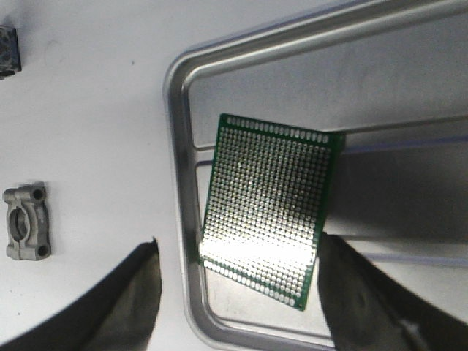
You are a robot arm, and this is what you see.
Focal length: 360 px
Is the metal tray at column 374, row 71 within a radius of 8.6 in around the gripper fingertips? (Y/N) Y
